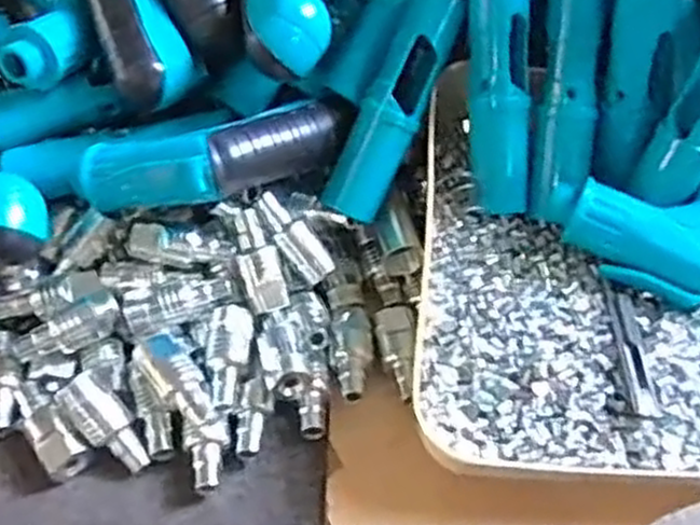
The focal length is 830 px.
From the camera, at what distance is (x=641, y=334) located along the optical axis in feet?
1.21

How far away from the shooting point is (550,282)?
0.39m

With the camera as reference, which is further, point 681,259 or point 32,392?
point 32,392

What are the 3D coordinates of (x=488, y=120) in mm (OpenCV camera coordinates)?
(69, -71, 409)

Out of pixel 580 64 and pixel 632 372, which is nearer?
pixel 632 372

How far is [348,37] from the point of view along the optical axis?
44.4 cm

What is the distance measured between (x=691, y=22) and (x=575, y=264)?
0.454 feet

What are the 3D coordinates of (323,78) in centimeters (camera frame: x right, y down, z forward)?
(-1.4, -10.0, 44.9)

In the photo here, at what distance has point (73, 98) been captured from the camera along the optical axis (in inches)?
17.59

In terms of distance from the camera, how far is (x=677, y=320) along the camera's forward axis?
0.38 metres

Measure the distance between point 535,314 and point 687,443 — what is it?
8.5 centimetres

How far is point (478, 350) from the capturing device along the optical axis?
370 mm

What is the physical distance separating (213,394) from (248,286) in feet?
0.19

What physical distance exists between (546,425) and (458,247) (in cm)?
10.0

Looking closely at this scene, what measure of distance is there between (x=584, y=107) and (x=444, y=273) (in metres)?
0.11

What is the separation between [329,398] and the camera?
406 millimetres

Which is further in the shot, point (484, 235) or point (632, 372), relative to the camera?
point (484, 235)

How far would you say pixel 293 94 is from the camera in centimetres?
46.0

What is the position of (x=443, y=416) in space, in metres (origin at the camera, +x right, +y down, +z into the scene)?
(0.041, 0.067, 0.358)

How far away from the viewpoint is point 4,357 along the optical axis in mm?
415

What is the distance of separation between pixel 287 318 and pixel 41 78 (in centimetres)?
17.4
